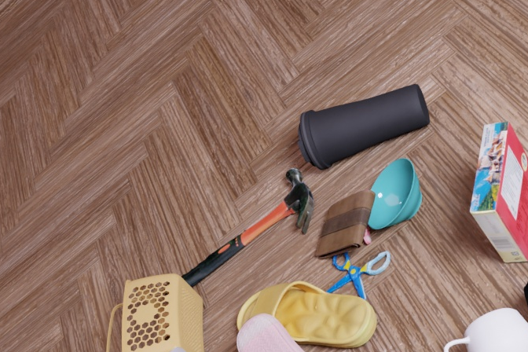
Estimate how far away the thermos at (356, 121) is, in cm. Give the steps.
Edges: (298, 145), (428, 111)
Real span across the line of sight ≈ 23.3 cm
Span in the image = √((428 - 298)² + (145 - 111)²) = 134 px
Focal length ≈ 720 px
Distance = focal length · real span / span in the image = 720 · 23.3 / 134 = 125.2 cm
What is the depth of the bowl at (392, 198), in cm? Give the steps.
Edges: (395, 160), (395, 225)
Real span across the line of sight ≈ 10.3 cm
Span in the image = 225 - 160 = 65 px
Distance = focal length · real span / span in the image = 720 · 10.3 / 65 = 114.1 cm
